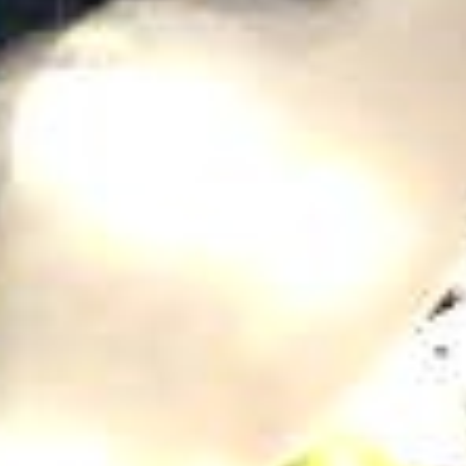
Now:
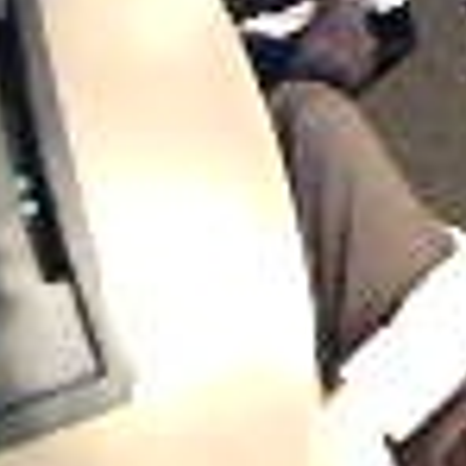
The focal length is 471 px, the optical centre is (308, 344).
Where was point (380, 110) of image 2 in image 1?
out of view
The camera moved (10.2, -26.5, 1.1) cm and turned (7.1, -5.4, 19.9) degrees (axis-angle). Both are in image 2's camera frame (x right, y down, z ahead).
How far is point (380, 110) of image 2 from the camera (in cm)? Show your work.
Same point in image 1: out of view, so can't triangulate
Depth by eye: about 123.2 cm
